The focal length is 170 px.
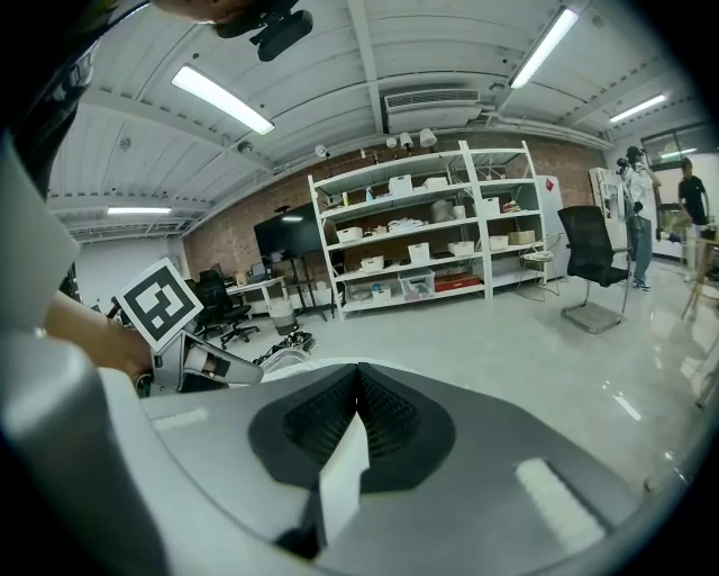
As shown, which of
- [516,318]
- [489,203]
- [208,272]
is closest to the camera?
[516,318]

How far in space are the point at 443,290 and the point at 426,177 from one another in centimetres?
167.8

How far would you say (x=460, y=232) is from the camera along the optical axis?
2300 millimetres

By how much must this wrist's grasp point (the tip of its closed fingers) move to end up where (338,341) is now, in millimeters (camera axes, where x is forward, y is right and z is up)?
(1669, -233, -619)

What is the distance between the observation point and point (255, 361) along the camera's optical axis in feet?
4.493

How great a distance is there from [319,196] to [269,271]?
1.589 m

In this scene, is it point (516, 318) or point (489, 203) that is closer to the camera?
point (516, 318)

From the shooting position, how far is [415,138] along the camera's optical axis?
82.52 inches

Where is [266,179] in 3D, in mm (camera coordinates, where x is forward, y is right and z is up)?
(2634, -1730, 1843)

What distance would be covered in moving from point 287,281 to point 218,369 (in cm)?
305.4

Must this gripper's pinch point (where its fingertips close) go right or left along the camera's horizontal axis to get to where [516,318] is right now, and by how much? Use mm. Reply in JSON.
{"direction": "right", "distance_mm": 1505}

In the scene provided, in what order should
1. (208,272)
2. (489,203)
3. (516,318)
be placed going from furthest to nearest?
1. (208,272)
2. (489,203)
3. (516,318)

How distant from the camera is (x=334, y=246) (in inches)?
83.05

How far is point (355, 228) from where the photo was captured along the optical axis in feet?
6.467

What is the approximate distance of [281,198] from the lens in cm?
270.6

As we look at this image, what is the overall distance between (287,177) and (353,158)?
1.217 metres

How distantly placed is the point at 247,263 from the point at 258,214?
1025 mm

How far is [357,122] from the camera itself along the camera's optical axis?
201.7 centimetres

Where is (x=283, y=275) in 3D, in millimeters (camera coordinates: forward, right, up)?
(2943, -1406, 82)

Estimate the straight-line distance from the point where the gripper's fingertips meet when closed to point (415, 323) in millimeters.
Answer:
1835

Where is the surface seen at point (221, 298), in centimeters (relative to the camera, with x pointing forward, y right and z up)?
(224.8, -220.1, -30.4)

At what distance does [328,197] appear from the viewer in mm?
2445

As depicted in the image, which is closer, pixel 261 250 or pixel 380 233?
pixel 380 233

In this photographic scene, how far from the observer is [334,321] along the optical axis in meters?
2.336

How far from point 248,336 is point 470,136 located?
15.512 ft

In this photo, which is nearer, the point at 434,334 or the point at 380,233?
the point at 434,334

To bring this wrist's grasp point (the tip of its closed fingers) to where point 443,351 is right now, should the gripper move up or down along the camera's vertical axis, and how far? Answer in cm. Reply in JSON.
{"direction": "down", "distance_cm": 52.8}
